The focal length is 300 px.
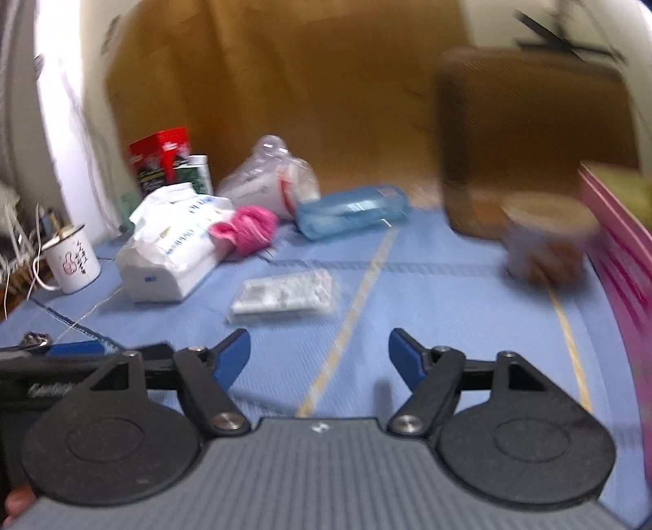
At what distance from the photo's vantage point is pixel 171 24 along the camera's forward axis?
414mm

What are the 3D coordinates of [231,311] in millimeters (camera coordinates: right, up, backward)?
(-67, -40, -231)

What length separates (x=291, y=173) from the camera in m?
0.416

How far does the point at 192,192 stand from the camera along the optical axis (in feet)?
1.223

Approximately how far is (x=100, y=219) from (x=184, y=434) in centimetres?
86.4

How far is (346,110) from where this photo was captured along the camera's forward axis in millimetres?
433

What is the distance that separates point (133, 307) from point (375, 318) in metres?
0.251

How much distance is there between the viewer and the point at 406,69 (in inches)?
14.56

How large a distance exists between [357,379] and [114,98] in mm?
768

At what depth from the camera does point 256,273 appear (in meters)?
0.302

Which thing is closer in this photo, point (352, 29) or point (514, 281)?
point (514, 281)

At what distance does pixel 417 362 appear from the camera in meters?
0.091

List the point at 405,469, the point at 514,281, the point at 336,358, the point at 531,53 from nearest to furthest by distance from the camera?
the point at 405,469 → the point at 336,358 → the point at 514,281 → the point at 531,53

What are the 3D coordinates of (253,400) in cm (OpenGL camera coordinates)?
(-3.6, -8.0, -15.9)

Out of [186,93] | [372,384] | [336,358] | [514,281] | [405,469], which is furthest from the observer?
[186,93]

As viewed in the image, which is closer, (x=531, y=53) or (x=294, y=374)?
(x=294, y=374)

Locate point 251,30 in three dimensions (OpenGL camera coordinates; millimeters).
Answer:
(-111, 392, -399)

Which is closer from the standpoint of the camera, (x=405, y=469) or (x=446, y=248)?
(x=405, y=469)

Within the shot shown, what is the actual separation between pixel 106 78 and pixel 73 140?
19.3cm

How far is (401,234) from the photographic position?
13.07 inches

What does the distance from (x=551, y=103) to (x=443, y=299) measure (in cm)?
35.1

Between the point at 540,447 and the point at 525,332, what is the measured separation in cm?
14.9

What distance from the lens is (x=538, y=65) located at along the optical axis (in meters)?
0.273
